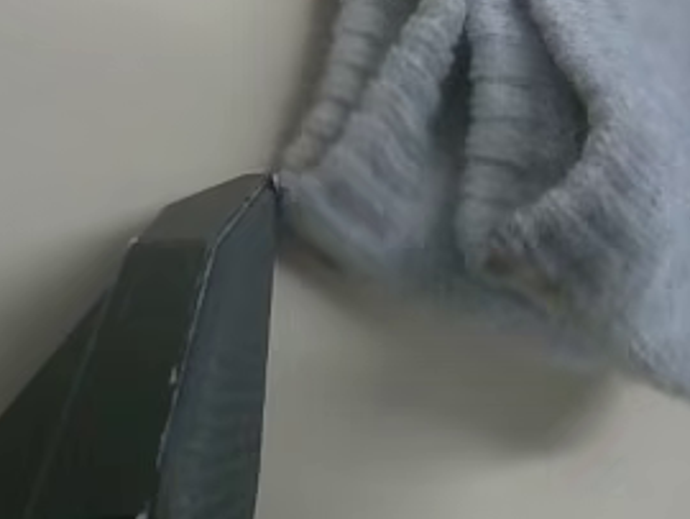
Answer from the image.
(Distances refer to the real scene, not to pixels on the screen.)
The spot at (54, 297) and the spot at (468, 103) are 4.6 centimeters apart.
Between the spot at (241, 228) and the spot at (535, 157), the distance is 4.0 centimeters.
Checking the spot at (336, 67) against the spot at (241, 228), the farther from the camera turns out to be the spot at (336, 67).
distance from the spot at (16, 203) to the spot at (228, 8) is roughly 2.9 centimeters
